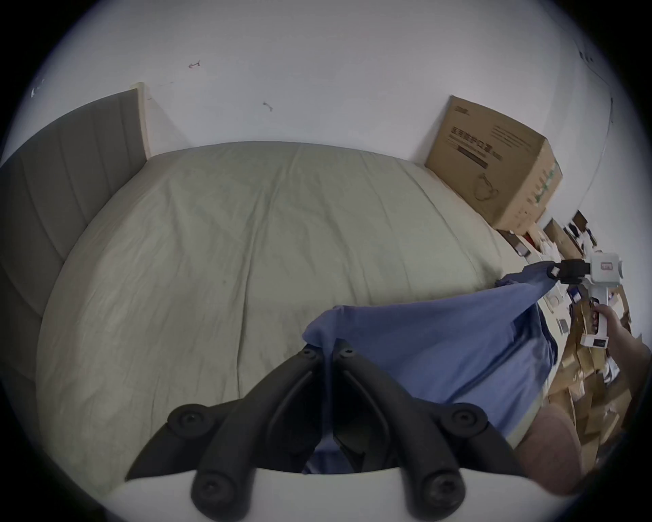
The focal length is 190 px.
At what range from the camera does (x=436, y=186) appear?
0.745m

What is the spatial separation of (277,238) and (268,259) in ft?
0.167

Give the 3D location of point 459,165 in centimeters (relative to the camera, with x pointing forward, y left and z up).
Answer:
(76.6, -68.9, 50.0)

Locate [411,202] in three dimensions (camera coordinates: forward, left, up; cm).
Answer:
(54.2, -26.4, 18.4)

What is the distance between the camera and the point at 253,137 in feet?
2.348

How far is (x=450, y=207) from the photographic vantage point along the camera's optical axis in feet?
2.024

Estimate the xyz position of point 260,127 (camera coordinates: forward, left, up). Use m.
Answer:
(0.689, 0.290, 0.595)

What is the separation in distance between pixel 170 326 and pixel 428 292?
0.403 meters

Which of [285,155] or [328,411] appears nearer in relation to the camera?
[328,411]

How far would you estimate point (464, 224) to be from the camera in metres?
0.546

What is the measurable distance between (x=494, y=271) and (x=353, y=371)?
0.573 metres

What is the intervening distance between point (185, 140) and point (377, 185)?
861 millimetres

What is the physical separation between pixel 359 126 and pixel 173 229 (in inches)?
35.12

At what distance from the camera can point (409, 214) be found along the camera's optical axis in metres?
0.482

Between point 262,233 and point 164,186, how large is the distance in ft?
1.279

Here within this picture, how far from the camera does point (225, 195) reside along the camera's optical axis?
1.295 ft

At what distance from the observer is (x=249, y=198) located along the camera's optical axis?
39.8 cm

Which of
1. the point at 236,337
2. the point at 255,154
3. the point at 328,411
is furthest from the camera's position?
the point at 255,154

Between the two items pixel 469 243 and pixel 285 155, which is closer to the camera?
pixel 469 243

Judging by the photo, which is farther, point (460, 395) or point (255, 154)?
point (255, 154)

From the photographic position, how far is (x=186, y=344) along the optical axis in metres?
0.182

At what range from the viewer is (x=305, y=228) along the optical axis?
0.358 m

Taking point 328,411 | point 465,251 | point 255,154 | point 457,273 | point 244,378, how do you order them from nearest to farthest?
point 328,411
point 244,378
point 457,273
point 465,251
point 255,154
